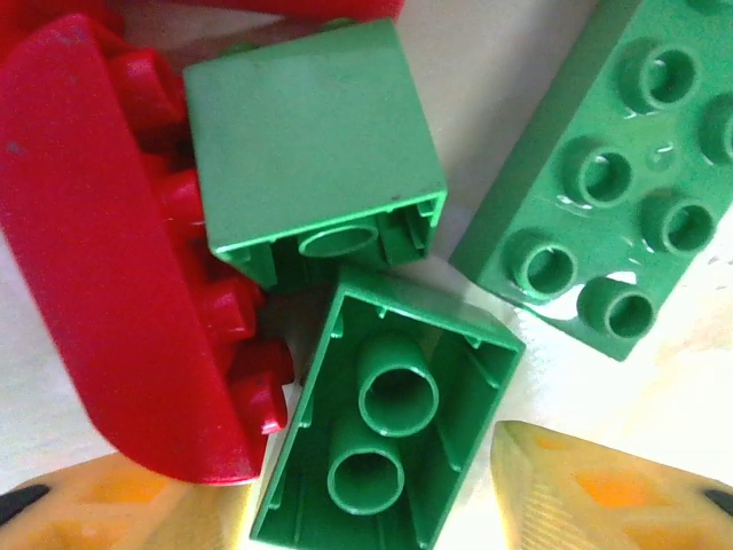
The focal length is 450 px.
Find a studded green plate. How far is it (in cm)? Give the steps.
Position in the image: (619, 195)
Opposite edges: (540, 105), (724, 212)
Span in pixels = sqrt((724 - 540)^2 + (212 - 105)^2) = 213 px
Actual span ≈ 3.5 cm
Depth = focal length * actual span / span in pixels = 450 * 3.5 / 213 = 7.4 cm
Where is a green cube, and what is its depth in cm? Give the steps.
Position in the image: (310, 150)
Opposite edges: (198, 177), (430, 134)
Span in pixels = sqrt((430 - 198)^2 + (177 - 134)^2) = 236 px
Actual span ≈ 3.1 cm
Depth = focal length * actual span / span in pixels = 450 * 3.1 / 236 = 5.9 cm
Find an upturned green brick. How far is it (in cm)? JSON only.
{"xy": [389, 414], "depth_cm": 7.8}
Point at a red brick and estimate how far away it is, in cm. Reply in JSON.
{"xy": [104, 253], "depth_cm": 5.7}
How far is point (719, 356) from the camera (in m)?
0.100
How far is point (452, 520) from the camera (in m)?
0.105
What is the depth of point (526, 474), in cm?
7.4
